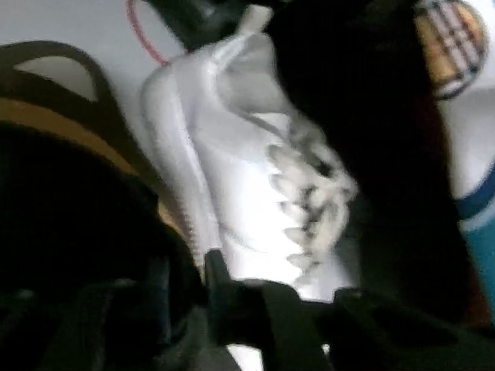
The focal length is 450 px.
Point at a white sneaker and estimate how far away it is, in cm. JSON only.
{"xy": [260, 188], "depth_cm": 27.0}
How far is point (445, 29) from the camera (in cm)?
16.0
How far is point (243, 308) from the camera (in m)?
0.10
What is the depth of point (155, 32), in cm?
41.4
